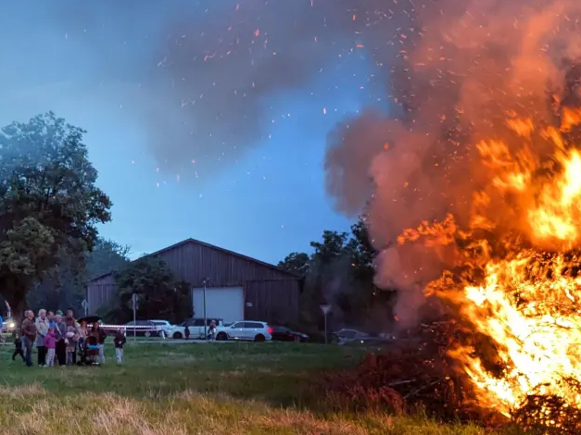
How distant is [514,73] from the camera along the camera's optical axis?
1246 cm

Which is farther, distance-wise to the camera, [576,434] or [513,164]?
[513,164]

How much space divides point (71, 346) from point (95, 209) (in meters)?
18.6

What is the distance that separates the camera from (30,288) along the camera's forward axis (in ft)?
131

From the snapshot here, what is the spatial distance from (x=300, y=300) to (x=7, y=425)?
157 feet

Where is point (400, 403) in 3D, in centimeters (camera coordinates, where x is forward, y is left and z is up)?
(1089, -139, -242)

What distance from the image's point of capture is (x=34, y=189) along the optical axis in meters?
38.7

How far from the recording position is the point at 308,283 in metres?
57.7

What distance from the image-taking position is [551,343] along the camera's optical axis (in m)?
10.5

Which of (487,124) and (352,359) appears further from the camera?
(352,359)

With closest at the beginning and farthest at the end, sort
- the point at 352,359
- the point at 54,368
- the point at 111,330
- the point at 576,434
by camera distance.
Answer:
the point at 576,434, the point at 54,368, the point at 352,359, the point at 111,330

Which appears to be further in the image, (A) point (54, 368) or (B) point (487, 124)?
(A) point (54, 368)

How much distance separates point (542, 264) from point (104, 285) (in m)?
51.5

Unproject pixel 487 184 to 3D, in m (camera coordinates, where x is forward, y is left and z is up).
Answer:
(11.93, -2.63, 0.43)

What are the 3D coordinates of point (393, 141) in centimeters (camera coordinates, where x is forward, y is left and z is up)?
(1404, -161, 123)

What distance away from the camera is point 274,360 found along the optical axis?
24646mm

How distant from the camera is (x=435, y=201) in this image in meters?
13.6

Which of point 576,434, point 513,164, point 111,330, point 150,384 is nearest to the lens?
point 576,434

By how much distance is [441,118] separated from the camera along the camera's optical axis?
43.5 ft

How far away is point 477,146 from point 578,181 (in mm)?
1769

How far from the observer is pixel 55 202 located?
38.8 metres

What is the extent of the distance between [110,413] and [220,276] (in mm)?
47437

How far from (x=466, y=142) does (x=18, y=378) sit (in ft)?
32.4
